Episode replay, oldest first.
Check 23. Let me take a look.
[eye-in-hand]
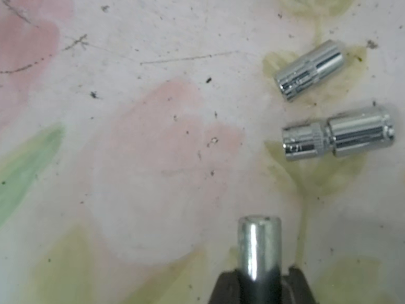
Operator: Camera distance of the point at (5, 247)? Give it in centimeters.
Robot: 15.4
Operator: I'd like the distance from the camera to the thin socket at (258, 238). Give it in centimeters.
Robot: 8.9
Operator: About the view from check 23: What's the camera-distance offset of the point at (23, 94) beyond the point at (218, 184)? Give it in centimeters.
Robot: 2.3
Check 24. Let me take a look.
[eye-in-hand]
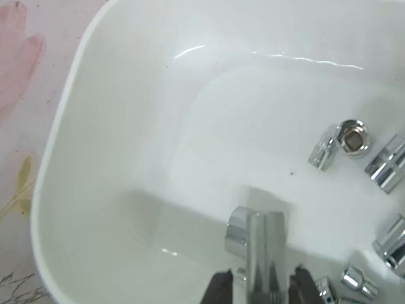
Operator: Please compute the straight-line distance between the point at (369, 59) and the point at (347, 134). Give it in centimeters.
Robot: 4.2
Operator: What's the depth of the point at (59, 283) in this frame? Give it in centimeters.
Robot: 20.0
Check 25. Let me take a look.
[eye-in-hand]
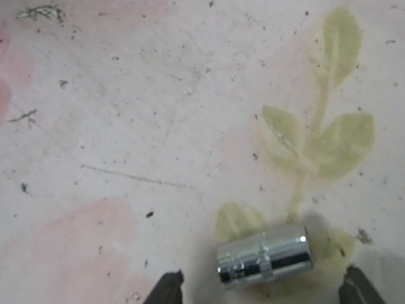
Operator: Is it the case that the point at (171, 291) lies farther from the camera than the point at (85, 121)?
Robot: No.
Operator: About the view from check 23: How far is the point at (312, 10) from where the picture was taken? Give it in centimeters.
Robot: 13.3
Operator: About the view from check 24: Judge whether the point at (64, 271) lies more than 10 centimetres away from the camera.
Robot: Yes.
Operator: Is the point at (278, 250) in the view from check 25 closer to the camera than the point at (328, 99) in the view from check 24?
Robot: Yes.
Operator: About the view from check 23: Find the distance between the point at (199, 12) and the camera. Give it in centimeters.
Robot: 14.4
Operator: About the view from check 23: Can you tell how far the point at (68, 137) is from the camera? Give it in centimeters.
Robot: 15.3
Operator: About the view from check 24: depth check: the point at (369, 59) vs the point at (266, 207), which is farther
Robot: point at (266, 207)
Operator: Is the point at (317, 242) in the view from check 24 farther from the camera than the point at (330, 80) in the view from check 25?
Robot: Yes.
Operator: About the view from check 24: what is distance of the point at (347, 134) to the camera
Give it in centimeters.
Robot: 18.4
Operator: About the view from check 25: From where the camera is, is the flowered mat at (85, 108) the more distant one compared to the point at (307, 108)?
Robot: Yes.
